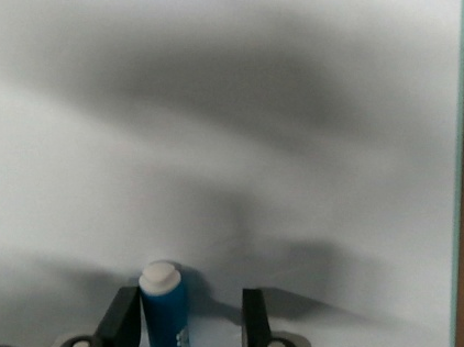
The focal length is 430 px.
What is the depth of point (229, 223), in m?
0.154
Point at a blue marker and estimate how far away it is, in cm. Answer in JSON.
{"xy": [164, 294], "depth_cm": 14.8}
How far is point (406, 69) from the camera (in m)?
0.133
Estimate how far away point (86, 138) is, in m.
0.148
